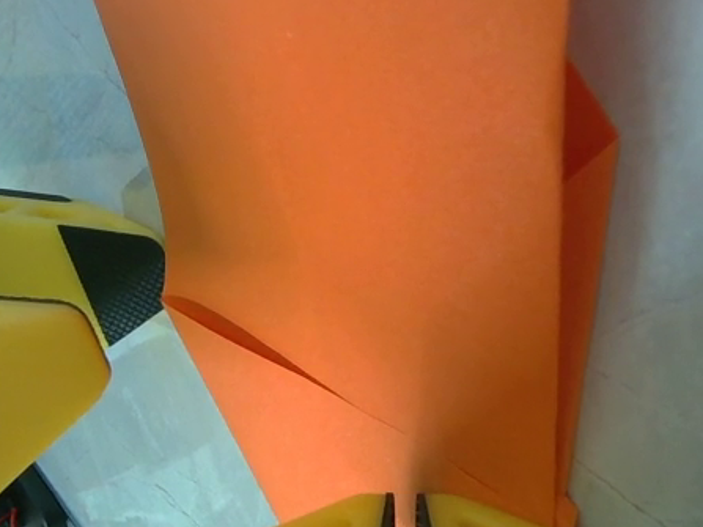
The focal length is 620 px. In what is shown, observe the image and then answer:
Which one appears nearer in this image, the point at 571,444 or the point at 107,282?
the point at 571,444

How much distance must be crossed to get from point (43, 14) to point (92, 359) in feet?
0.340

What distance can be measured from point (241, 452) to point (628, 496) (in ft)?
0.312

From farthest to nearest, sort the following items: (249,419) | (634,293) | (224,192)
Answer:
(249,419), (224,192), (634,293)

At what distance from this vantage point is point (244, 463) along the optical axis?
0.141 metres

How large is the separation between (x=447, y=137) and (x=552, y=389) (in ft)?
0.099

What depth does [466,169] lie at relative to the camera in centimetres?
6.7

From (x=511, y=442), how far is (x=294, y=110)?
0.052 metres

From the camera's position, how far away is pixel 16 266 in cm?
13.6

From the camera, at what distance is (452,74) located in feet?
0.212

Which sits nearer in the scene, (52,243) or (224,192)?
(224,192)

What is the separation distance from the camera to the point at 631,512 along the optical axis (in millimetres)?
65

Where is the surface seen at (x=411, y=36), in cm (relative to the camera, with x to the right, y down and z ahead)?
(0.7, -2.4, 6.7)

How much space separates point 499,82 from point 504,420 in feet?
0.129

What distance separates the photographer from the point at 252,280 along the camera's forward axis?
11.1cm

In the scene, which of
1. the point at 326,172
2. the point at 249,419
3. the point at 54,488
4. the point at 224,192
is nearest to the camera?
the point at 326,172

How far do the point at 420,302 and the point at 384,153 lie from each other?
1.9 centimetres

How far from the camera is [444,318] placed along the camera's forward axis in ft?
0.250

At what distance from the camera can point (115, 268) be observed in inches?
5.41

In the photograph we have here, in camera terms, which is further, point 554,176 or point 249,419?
point 249,419

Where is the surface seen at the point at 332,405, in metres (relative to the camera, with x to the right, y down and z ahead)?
(-0.003, 0.024, 0.103)

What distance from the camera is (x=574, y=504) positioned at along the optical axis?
71 millimetres

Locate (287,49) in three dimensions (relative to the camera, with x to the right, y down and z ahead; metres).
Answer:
(-0.008, -0.028, 0.084)
